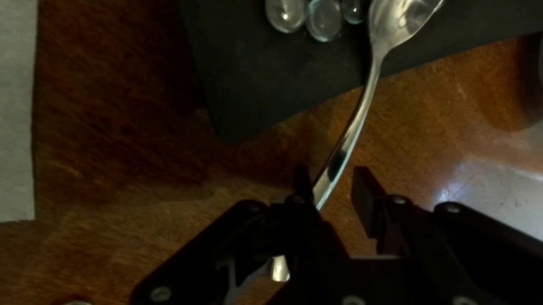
depth of the point at <65, 190>
Give it in millimeters.
Answer: 127
Depth to the black tray at pixel <255, 84>, please. Give it in millimeters.
Answer: 132
What's the depth to the point at <480, 72>? Give it in millimeters.
Answer: 229
Depth of the silver spoon at pixel <394, 25> from the viewer? Give it in millimeters.
Answer: 157
Taking depth into account, what's the distance between the black tray at pixel <255, 84> and the point at <65, 190>? Give it in millimeters.
Answer: 89
The point at <343, 41> vs the point at <399, 131>: is the first one nearer the camera? (yes/no)
Answer: yes
What's the distance to the point at <406, 160> from the camera position? Give it in millimeters.
Answer: 222
